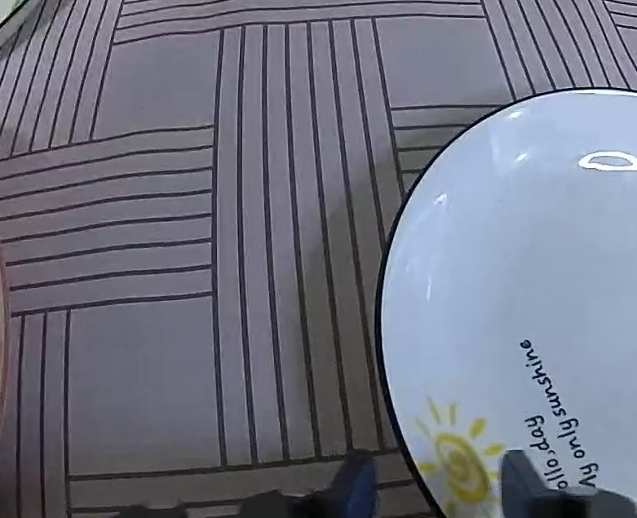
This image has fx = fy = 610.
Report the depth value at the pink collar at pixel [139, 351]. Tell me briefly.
The camera can't see the pink collar from here.
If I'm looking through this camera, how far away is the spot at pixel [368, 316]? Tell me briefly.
The depth at the spot at pixel [368, 316] is 20.9cm.
